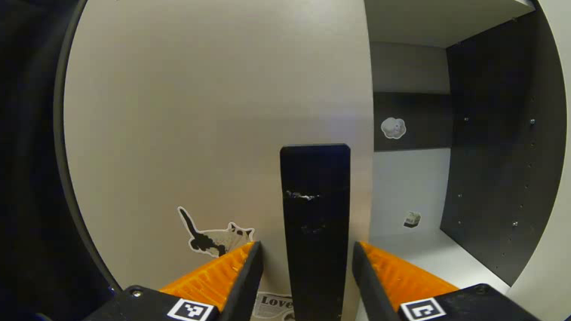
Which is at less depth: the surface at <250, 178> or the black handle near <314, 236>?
The black handle near <314, 236>
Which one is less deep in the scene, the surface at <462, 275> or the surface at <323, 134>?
The surface at <323, 134>
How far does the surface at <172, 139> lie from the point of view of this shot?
~139 millimeters
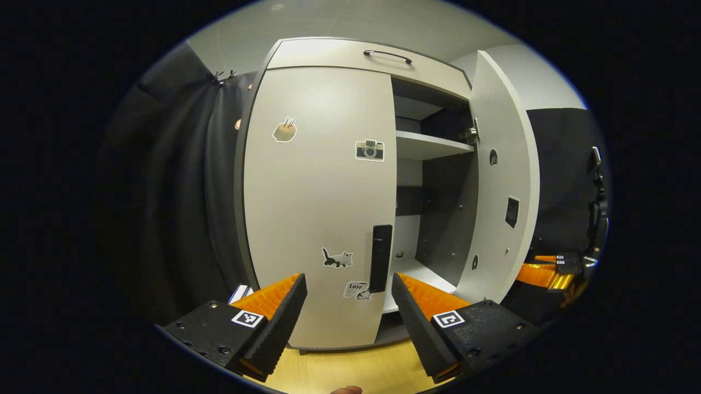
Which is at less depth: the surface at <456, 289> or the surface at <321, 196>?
The surface at <321, 196>
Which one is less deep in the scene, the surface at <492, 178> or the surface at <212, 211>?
The surface at <492, 178>
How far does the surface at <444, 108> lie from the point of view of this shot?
~412 millimeters
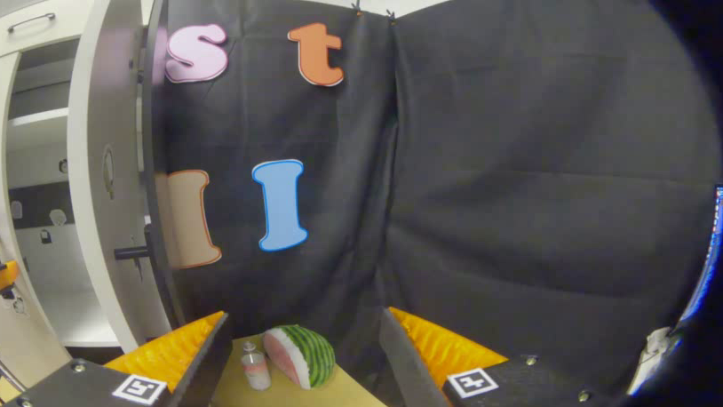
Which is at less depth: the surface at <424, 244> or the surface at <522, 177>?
The surface at <522, 177>
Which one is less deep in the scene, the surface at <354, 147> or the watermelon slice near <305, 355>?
The watermelon slice near <305, 355>
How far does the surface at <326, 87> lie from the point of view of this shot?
~713 millimeters
